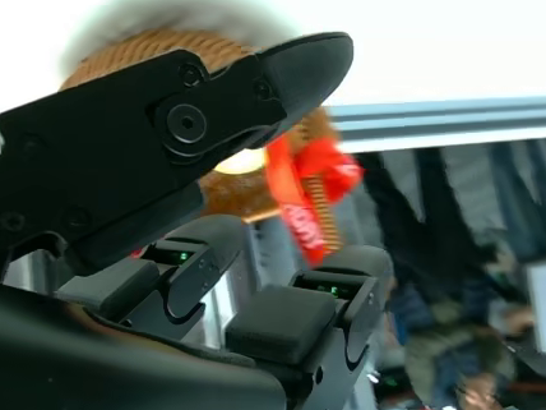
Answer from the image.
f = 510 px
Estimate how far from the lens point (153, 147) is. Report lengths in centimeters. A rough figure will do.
8 centimeters.

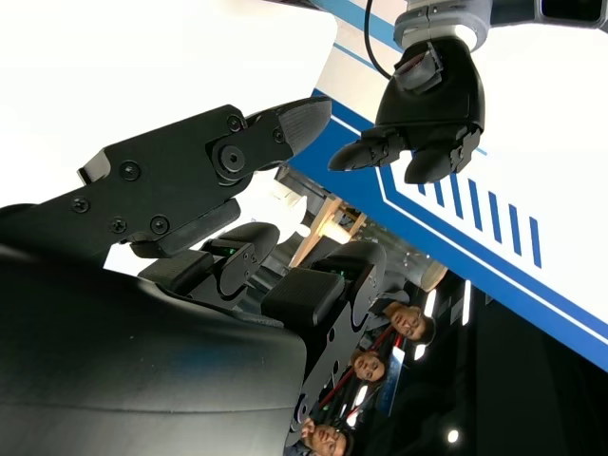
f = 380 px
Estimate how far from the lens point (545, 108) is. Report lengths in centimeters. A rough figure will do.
88 centimeters.

